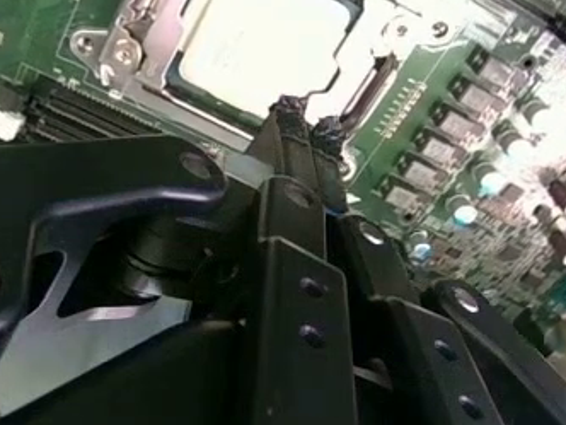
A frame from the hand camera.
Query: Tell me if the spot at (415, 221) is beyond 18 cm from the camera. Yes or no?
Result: Yes
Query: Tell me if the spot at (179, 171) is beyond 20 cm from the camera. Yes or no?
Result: No
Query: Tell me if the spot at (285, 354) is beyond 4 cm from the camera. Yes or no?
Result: Yes
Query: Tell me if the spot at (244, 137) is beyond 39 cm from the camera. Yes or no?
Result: No
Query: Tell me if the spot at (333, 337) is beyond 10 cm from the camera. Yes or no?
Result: No
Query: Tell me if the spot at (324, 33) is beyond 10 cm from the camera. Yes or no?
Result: Yes
